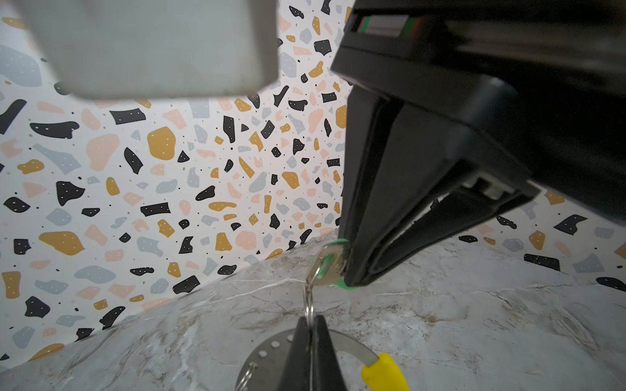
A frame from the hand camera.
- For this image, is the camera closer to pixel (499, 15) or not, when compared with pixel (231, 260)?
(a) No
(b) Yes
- b
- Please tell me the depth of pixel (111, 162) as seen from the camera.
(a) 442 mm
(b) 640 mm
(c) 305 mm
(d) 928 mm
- a
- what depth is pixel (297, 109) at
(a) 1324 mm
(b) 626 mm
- b
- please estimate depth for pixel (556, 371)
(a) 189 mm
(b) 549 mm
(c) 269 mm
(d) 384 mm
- c
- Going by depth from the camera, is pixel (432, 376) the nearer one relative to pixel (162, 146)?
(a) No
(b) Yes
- b
